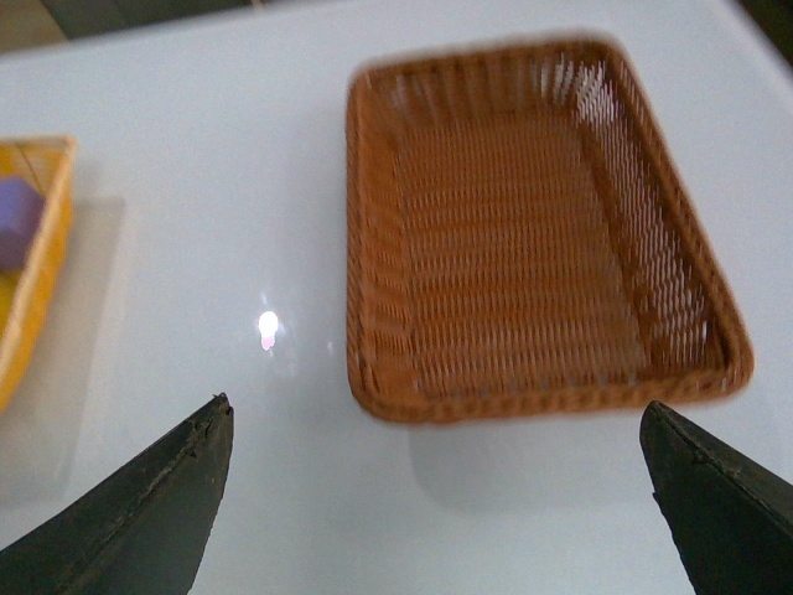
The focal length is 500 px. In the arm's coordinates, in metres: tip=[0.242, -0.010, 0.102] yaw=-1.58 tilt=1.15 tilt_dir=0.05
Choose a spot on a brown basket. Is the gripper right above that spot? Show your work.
Brown basket: pixel (533, 272)
Spot straight below the gripper: (457, 576)
Offset right in the picture ≈ 0.073 m
Offset up in the picture ≈ 0.213 m
Picture right, in the arm's axes = (cos(yaw), sin(yaw)) = (cos(-1.58), sin(-1.58)) = (-0.009, -1.000)
Picture up, in the arm's axes = (-sin(yaw), cos(yaw)) = (1.000, -0.009)
Move = offset right × picture right + offset up × picture up = 0.073 × (-0.009, -1.000) + 0.213 × (1.000, -0.009) = (0.212, -0.075) m
Target = tip + move = (0.242, -0.010) + (0.212, -0.075) = (0.454, -0.085) m
Distance to move = √(0.212² + (-0.075)²) = 0.225 m
Lined up (within 0.02 m)? 0.225 ≥ 0.02, so no
